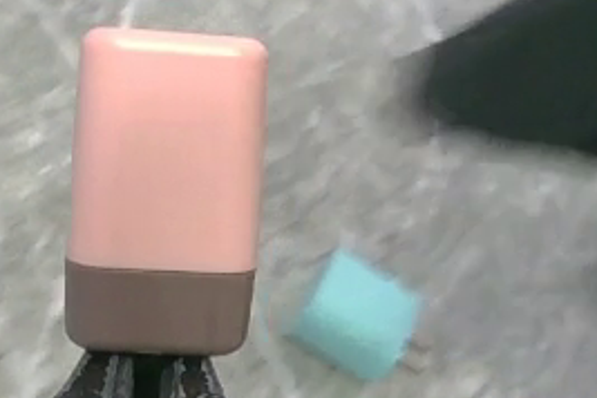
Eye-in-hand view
will need to grip the rounded pink plastic plug, how wide is it
1) 0.8 centimeters
2) 2.5 centimeters
3) 4.5 centimeters
4) 1.4 centimeters
2) 2.5 centimeters

What's the span of the rounded pink plastic plug along its longest direction?
1) 4.3 centimeters
2) 1.6 centimeters
3) 2.7 centimeters
1) 4.3 centimeters

